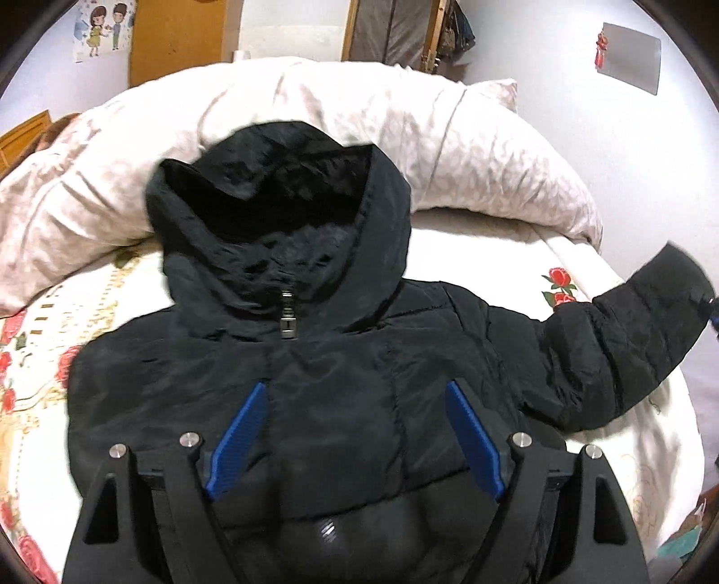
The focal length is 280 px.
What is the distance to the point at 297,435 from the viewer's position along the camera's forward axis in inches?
7.48

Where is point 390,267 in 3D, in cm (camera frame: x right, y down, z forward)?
(3.5, -4.1, 27.1)

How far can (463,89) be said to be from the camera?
1.263 ft

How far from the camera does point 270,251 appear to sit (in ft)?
1.098

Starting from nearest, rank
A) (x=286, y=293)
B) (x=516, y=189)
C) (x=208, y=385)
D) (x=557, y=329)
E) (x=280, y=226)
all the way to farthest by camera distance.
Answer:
(x=208, y=385)
(x=286, y=293)
(x=557, y=329)
(x=280, y=226)
(x=516, y=189)

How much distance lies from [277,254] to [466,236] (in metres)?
0.328

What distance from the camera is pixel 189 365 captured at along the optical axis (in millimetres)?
207

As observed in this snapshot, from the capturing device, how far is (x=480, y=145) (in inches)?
14.33

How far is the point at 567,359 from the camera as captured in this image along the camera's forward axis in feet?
0.798

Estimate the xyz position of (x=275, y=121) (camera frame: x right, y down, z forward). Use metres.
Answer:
(-0.109, -0.253, 0.300)

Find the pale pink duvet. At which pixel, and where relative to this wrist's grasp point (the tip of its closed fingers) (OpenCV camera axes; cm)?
[471, 148], offset (18.8, -29.5, 23.4)

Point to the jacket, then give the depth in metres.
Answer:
[332,404], 0.210 metres

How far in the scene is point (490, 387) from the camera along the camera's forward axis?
226 millimetres

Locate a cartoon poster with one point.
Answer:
(101, 29)

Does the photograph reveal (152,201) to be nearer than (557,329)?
Yes

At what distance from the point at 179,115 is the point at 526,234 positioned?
668mm

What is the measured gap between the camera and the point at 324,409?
0.680 feet

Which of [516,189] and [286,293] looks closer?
[286,293]

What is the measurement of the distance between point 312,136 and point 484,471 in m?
0.369

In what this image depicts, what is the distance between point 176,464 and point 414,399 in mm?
191
